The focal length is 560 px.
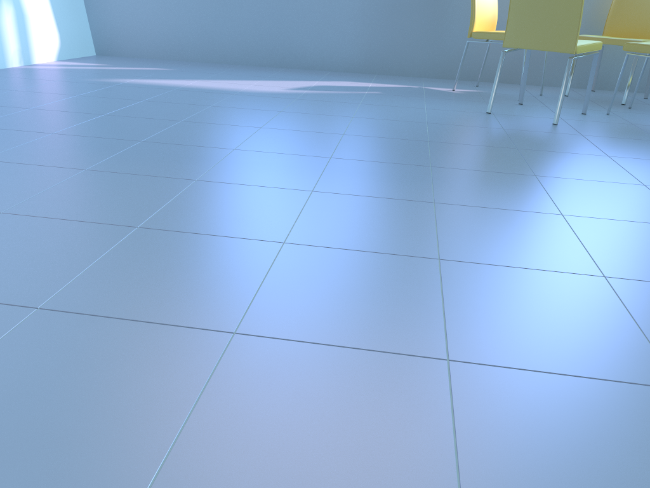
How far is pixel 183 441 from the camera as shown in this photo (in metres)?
0.71

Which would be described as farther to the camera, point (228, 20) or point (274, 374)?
point (228, 20)

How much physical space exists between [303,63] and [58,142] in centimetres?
266

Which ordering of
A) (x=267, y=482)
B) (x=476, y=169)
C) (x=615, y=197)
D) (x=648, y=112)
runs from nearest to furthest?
(x=267, y=482)
(x=615, y=197)
(x=476, y=169)
(x=648, y=112)

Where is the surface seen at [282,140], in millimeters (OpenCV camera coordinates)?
(-165, -407, 2207)

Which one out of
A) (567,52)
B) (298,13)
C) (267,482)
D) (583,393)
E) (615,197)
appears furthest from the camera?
(298,13)

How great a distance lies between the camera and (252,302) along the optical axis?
3.40 ft

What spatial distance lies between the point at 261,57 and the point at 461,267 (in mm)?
3574

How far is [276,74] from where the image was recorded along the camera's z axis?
157 inches

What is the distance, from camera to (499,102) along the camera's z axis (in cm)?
334

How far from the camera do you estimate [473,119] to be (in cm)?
281

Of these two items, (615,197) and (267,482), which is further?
(615,197)

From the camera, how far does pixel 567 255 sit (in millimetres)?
1310

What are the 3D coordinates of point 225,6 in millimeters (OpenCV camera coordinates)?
(-751, -1793, 4257)

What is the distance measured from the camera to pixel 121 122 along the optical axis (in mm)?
2355

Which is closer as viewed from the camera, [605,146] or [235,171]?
[235,171]

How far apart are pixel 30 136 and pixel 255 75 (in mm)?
2064

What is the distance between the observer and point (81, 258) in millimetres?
1166

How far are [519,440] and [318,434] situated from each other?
0.87 feet

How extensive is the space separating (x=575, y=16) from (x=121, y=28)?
3372 mm

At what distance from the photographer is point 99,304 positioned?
39.5 inches

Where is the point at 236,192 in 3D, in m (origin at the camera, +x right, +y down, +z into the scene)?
(-0.25, -0.15, 1.60)

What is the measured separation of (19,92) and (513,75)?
3.24 metres
